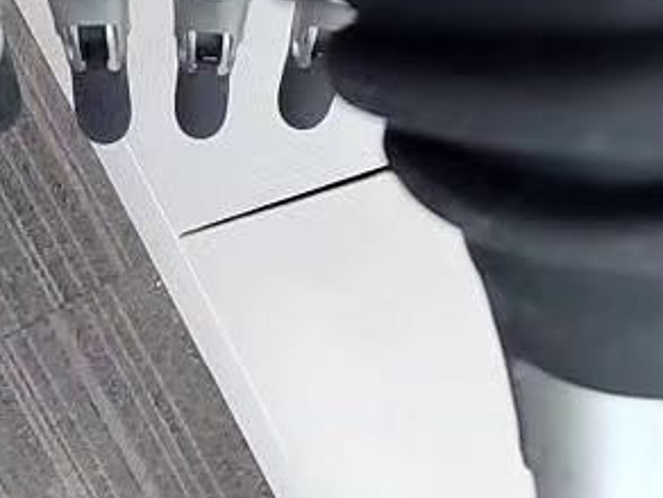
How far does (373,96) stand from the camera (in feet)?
0.224

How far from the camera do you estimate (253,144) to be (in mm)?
412

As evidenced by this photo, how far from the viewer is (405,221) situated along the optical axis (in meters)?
0.313

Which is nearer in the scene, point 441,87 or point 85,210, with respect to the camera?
point 441,87

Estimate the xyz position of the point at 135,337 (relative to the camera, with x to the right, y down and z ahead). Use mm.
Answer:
(-187, 83, 639)

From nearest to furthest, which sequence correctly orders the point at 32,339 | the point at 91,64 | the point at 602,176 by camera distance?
the point at 602,176, the point at 91,64, the point at 32,339

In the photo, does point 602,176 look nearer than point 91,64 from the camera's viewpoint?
Yes

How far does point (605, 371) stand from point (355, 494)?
61.4 centimetres

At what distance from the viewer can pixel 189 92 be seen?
0.166 metres

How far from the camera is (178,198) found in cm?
57.0

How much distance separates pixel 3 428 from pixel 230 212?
29.7 centimetres

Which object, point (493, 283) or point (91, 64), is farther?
point (91, 64)

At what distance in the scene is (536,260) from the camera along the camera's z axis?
0.207 feet

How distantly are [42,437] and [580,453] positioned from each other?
617 millimetres

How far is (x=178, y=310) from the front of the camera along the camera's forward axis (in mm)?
657

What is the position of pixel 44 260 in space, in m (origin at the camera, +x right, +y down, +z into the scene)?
(-0.255, 0.010, 0.587)

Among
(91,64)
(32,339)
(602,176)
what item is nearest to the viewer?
(602,176)

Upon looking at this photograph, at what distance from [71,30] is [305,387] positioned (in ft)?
1.553

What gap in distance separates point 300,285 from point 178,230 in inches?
6.22

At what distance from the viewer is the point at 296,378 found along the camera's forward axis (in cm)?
60.4

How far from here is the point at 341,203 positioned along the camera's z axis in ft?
1.172

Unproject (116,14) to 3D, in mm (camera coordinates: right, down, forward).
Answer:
(-50, -54, 151)
